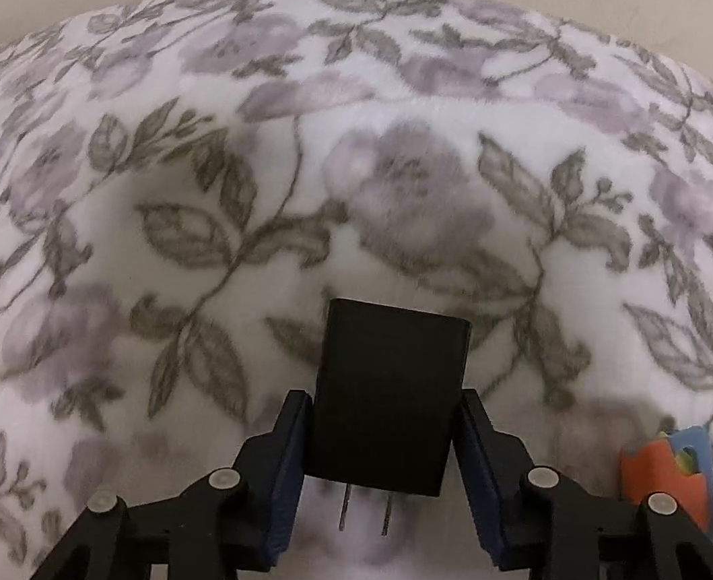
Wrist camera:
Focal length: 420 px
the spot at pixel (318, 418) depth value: 10.8 cm.
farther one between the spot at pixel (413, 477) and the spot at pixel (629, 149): The spot at pixel (629, 149).
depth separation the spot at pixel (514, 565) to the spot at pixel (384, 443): 4.1 cm.
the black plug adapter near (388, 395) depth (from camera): 10.8 cm.
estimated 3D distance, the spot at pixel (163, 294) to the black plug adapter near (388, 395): 9.9 cm.
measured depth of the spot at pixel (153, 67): 21.2 cm.
